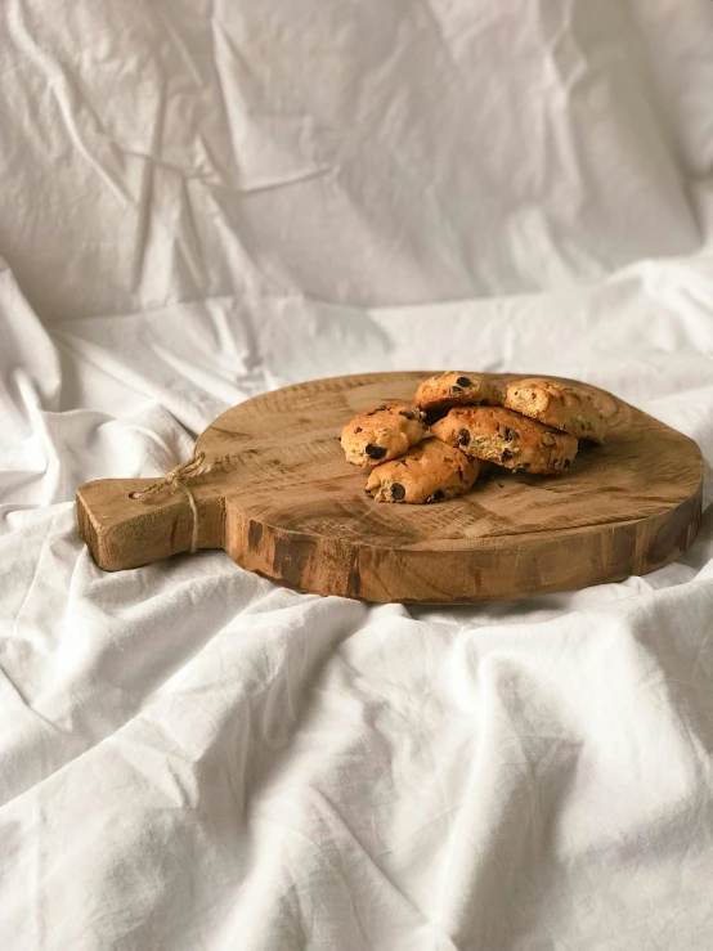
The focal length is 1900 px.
Query: The cookie near (507, 439) or the stack of cookies near (467, 435) bigger?
Result: stack of cookies
Query: longest dimension the wooden serving board near (407, 546)
Answer in meters. Digits only.
Result: 0.322
Query: How far is the wooden serving board near (407, 546) from where the picture was taken? Answer in meters. Digits only.
Result: 0.948
